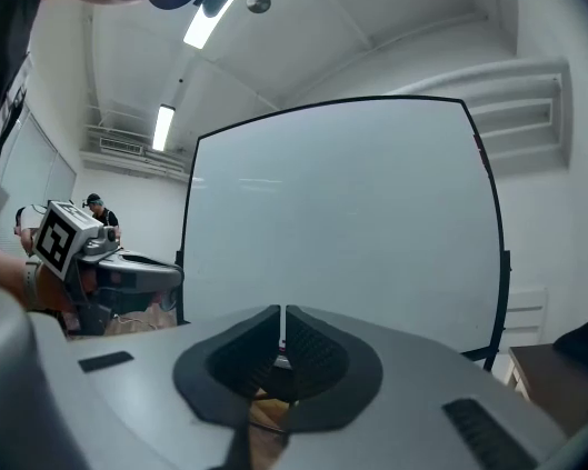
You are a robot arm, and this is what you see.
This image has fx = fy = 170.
What's the depth of the spot at column 319, row 243 in this frame? Measure in mm. Format: JSON
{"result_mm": 517}

Need the camera-distance difference: the spot at column 281, row 149 minus the spot at column 415, row 183. Measure in mm. Format: JSON
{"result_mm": 138}

Is the spot at column 223, row 219 more distant from the camera than 400 mm? Format: JSON
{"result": true}

Which one is deeper in the image, the spot at column 192, row 92 or the spot at column 171, row 227? Format: JSON
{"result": "spot at column 171, row 227"}

How far from the camera would you say the spot at column 151, row 179 is? Measure in mm. Format: JSON
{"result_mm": 2904}

What distance separates the spot at column 319, row 243 from the spot at column 171, row 227? Measure in mm. Format: JSON
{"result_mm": 3983}

How distant is the spot at column 192, row 92 from the spot at column 281, row 149? Measure in mm. Format: JSON
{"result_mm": 2569}

